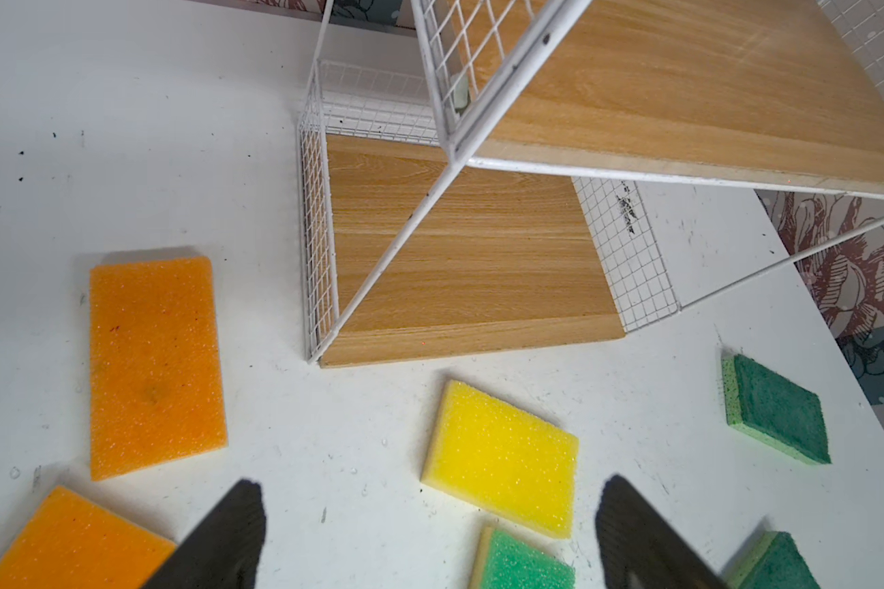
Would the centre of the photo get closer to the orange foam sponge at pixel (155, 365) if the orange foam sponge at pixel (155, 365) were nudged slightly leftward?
no
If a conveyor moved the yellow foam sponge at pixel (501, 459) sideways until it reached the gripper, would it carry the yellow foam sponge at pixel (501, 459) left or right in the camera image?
left
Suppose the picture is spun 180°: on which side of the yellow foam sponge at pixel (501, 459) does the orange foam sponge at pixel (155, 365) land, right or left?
right
